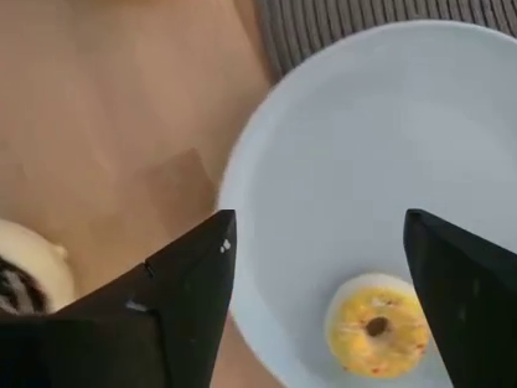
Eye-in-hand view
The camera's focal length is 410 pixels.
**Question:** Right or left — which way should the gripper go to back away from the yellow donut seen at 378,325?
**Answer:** left

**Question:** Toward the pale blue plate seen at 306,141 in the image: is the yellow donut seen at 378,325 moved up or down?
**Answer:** up

